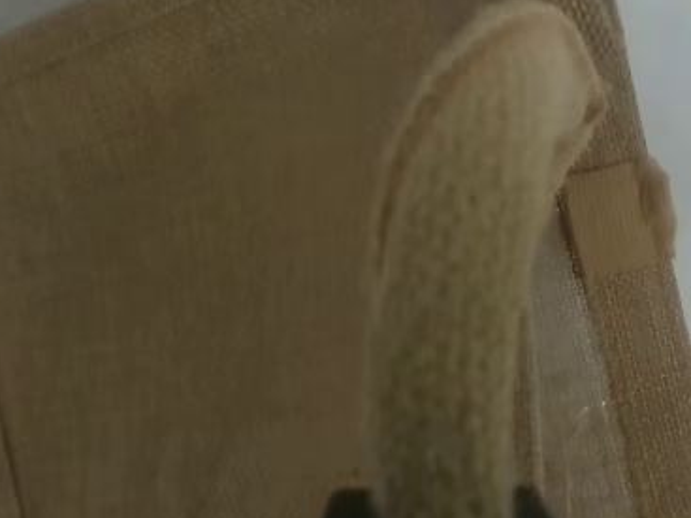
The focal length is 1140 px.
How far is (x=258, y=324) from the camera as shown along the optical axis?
39.1 centimetres

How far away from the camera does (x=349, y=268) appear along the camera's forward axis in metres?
0.381

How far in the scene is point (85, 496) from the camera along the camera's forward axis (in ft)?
1.353

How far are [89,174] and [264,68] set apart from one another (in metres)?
0.075

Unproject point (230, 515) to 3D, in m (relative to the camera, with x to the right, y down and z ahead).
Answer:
(-0.039, 0.087, 0.392)

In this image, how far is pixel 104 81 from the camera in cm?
41.3

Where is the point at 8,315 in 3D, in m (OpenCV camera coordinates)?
(-0.122, 0.021, 0.423)

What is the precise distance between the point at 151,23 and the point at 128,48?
1.2cm

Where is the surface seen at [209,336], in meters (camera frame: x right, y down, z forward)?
(-0.047, 0.027, 0.397)

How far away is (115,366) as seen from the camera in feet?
1.340

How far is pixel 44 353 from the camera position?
1.371 ft

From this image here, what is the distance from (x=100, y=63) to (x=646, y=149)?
195 millimetres

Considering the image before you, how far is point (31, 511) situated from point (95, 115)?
145 mm

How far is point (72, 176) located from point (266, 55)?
0.084 metres

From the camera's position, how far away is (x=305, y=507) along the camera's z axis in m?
0.382

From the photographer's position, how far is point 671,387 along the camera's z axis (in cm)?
38.5

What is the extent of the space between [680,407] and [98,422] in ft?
0.664

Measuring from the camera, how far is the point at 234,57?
39.9 cm
